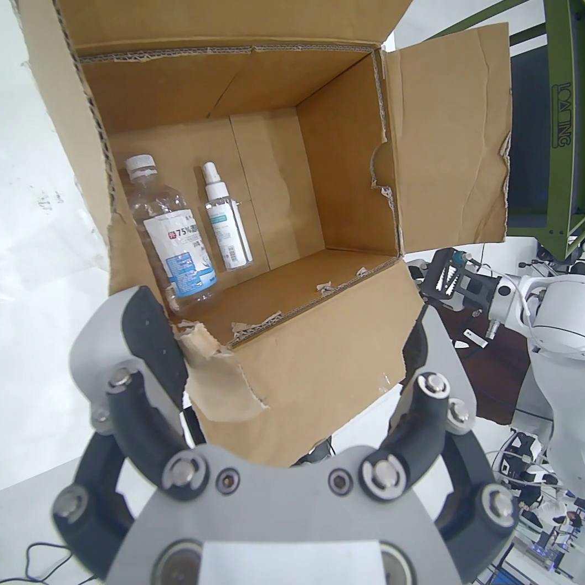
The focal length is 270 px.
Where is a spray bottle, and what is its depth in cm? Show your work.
Location: (224, 221)
Edge pixels: (207, 163), (242, 268)
Size in pixels = sqrt((242 - 207)^2 + (268 - 163)^2) = 111 px
True size: about 13.6 cm
Depth = focal length * true size / size in pixels = 270 * 13.6 / 111 = 33.1 cm
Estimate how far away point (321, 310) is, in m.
0.28
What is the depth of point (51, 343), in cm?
29.8
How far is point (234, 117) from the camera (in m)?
0.34
